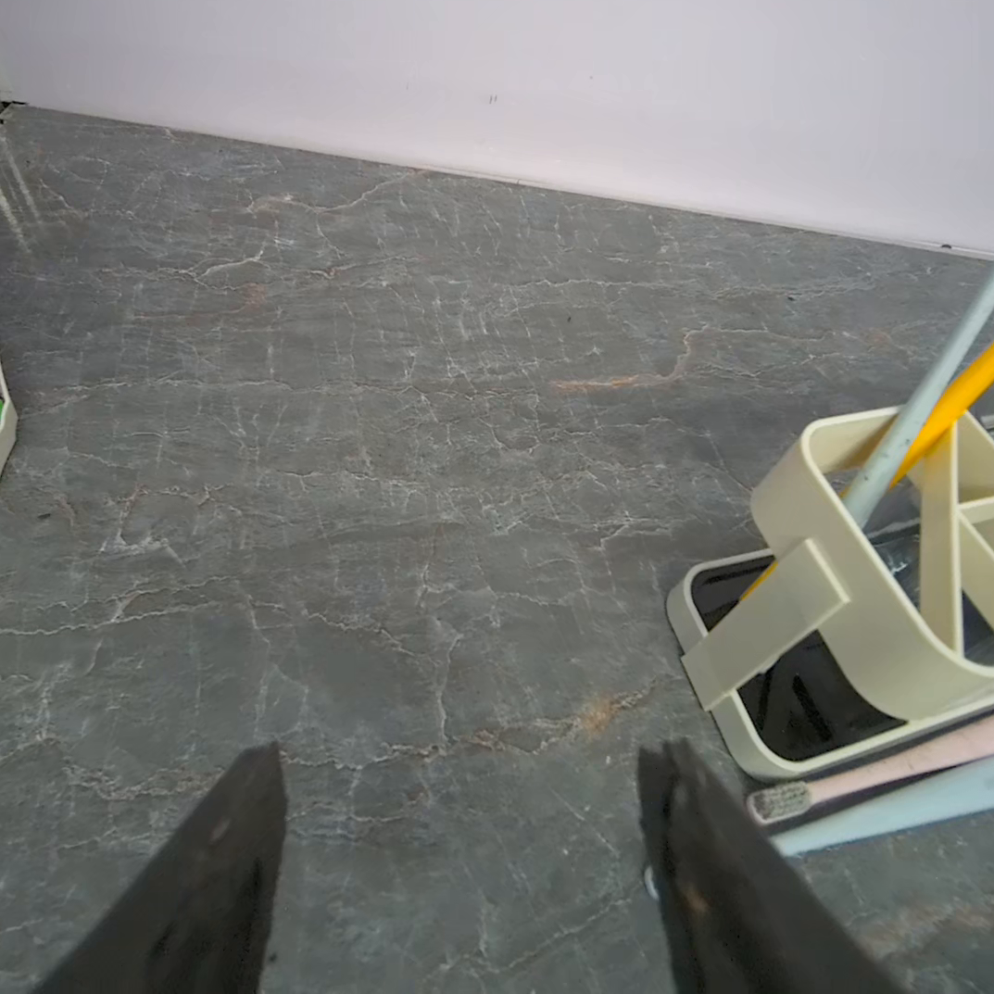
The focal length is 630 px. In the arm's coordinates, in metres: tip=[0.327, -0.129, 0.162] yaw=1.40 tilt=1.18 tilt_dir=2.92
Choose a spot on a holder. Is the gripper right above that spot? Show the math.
Holder: at (798, 468)
Where the gripper would land: (391, 903)
Offset right in the image ≈ 0.113 m
Offset up in the image ≈ 0.096 m
Image right, in the arm's axes = (cos(yaw), sin(yaw)) = (cos(1.40), sin(1.40)) = (0.170, 0.985)
Image up, in the arm's axes = (-sin(yaw), cos(yaw)) = (-0.985, 0.170)
Move = offset right × image right + offset up × image up = 0.113 × (0.170, 0.985) + 0.096 × (-0.985, 0.170) = (-0.075, 0.128) m
Goal = tip + move = (0.327, -0.129) + (-0.075, 0.128) = (0.252, -0.001) m
Length of the move = √((-0.075)² + 0.128²) = 0.148 m
Lined up (within 0.02 m)? 0.148 ≥ 0.02, so no
